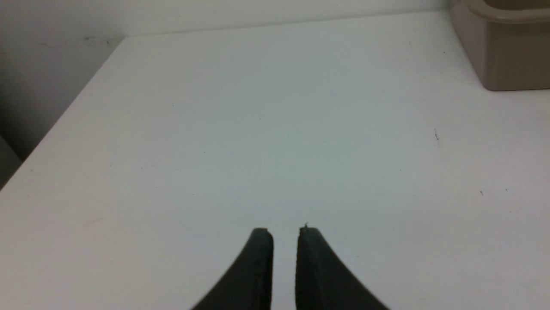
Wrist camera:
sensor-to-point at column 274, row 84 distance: 44 cm.
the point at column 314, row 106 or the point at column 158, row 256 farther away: The point at column 314, row 106.
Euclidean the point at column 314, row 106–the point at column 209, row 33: 25 cm.
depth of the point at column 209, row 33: 56 cm.
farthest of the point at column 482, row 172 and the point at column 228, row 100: The point at column 228, row 100.
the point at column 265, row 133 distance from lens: 37 cm.
